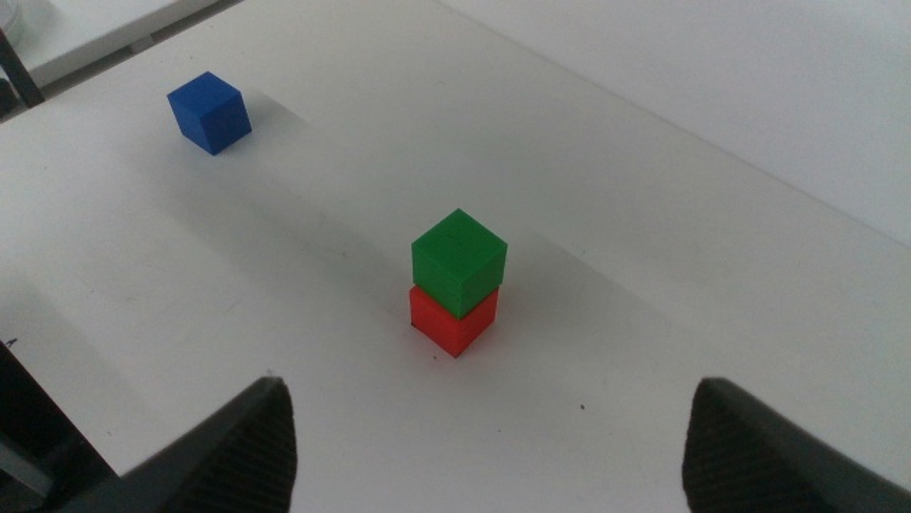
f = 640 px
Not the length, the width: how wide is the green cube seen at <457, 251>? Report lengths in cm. Around 6.6 cm
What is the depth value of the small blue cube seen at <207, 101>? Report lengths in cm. Around 60.9 cm
